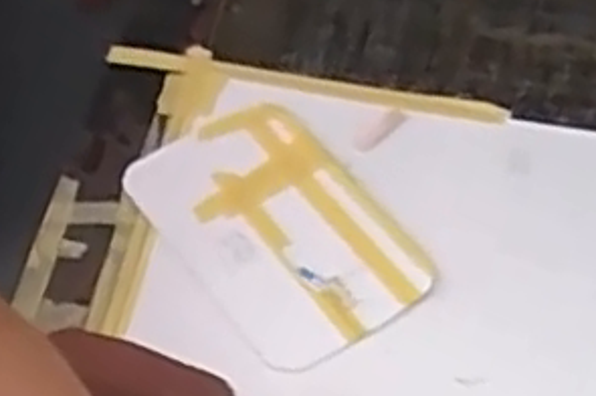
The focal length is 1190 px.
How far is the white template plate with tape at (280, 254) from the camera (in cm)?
79.2
